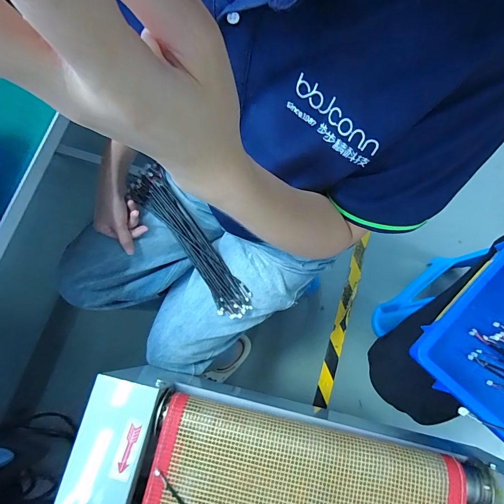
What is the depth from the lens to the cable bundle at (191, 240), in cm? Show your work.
Opposite edges: (137, 170), (242, 317)
True size across the view ≈ 30.4 cm
Size in the image = √((242 − 137)² + (317 − 170)²) = 181 px
Focal length ≈ 320 px
Depth = focal length × true size ÷ size in the image = 320 × 30.4 ÷ 181 = 53.7 cm
